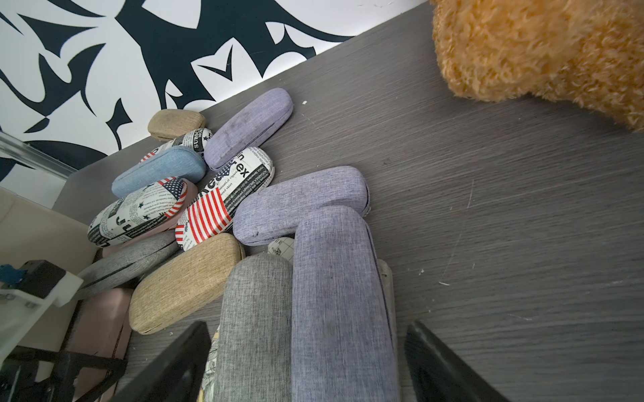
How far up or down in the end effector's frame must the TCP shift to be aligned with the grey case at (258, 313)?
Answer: down by 5.1 cm
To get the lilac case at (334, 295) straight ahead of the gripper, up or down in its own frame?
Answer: down
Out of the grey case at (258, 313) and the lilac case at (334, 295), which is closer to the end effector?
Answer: lilac case
